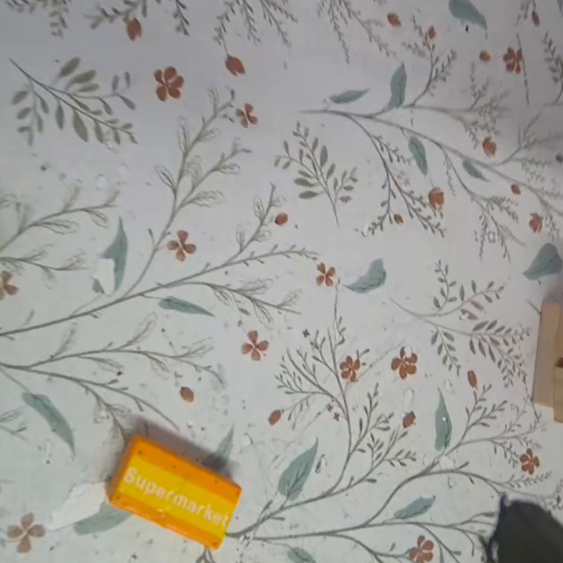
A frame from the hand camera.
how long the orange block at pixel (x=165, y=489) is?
0.059 metres.
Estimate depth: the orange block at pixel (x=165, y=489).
0.273 metres.
